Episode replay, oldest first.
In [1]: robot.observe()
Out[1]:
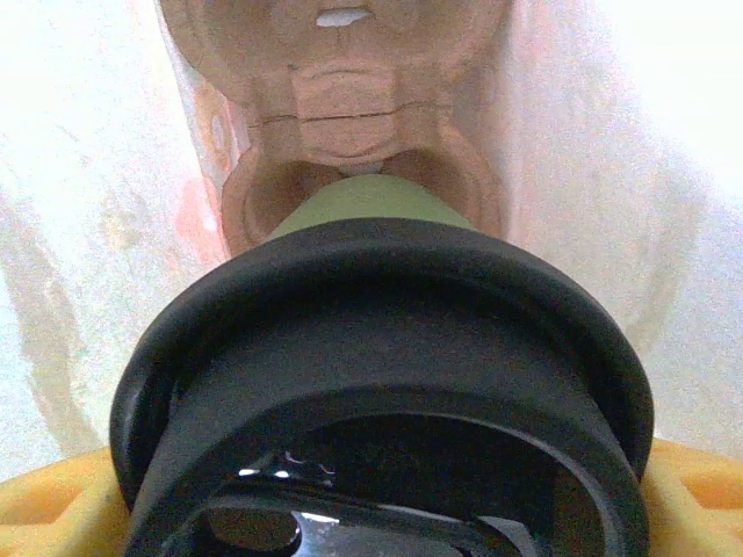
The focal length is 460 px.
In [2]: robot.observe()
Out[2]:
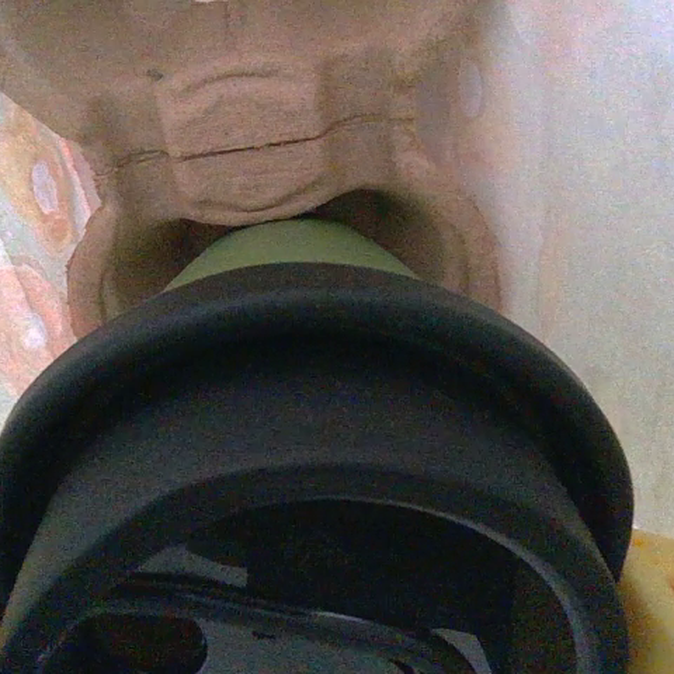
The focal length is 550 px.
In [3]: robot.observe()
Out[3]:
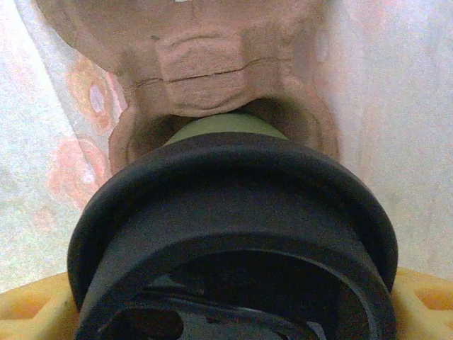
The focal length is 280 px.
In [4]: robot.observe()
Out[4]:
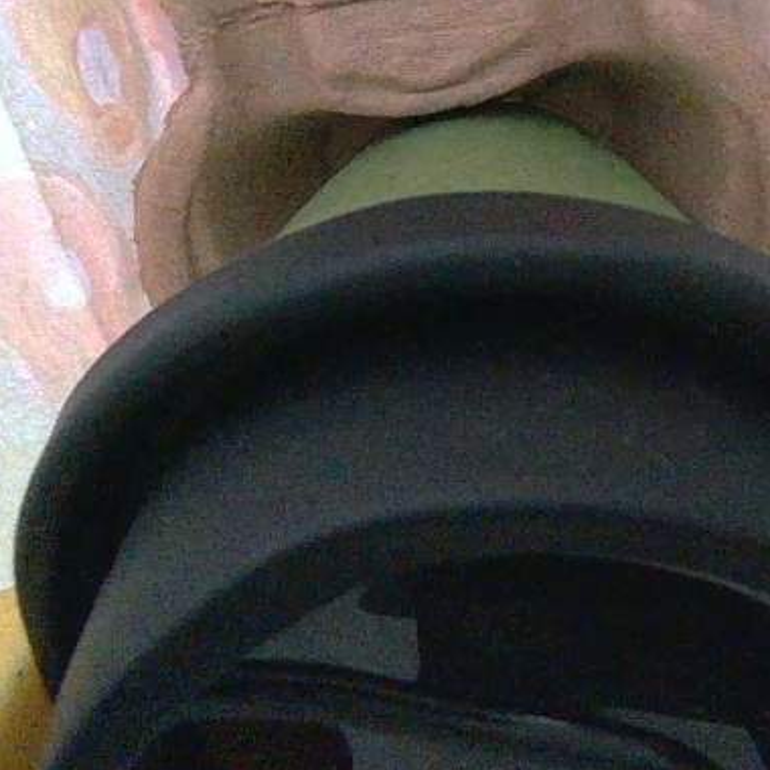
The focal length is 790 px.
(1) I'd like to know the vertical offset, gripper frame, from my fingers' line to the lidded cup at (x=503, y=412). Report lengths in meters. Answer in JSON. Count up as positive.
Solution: {"up_m": 0.042}
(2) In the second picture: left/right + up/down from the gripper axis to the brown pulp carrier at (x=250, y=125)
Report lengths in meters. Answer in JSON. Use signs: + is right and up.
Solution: {"right_m": -0.011, "up_m": 0.062}
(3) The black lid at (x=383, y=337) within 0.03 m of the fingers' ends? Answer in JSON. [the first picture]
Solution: {"result": false}
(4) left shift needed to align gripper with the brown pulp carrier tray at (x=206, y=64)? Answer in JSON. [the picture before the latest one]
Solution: {"result": true}
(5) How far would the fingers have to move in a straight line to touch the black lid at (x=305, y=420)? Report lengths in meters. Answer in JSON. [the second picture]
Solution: {"result_m": 0.049}
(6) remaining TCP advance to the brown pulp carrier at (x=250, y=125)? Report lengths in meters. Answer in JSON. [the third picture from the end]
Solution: {"result_m": 0.069}
